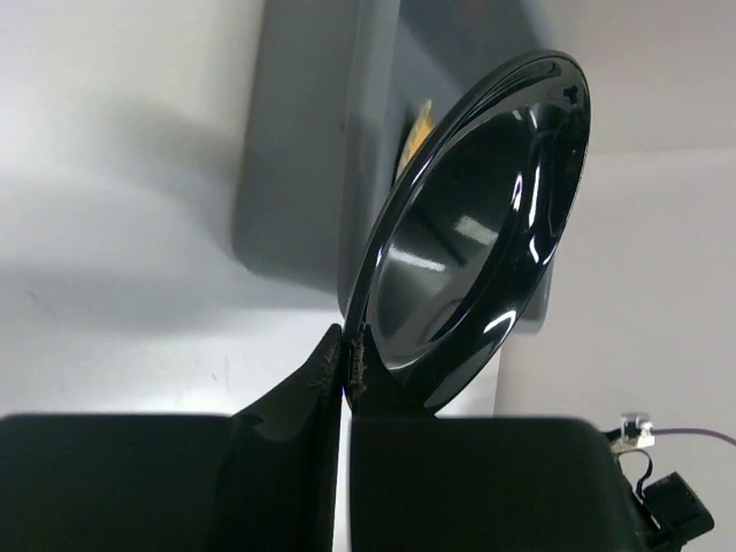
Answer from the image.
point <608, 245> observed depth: 0.911 m
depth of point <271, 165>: 0.380 m
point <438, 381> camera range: 0.210 m
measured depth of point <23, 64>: 0.233 m
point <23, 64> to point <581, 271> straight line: 0.944 m
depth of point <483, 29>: 0.519 m
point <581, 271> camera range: 0.936 m
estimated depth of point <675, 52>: 0.553 m
